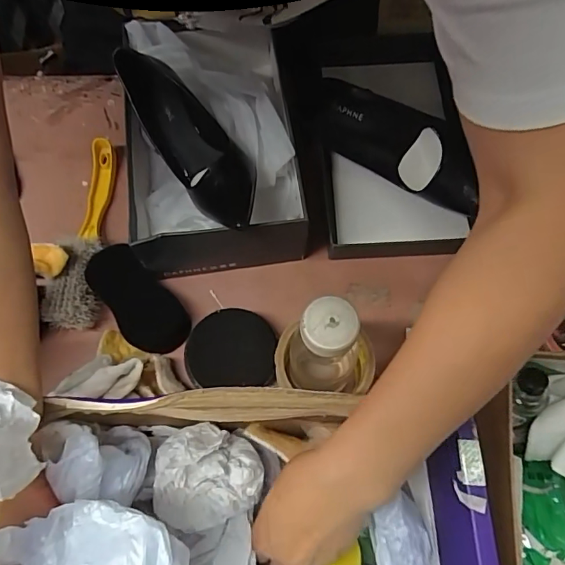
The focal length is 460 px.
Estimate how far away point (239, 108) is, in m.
0.46
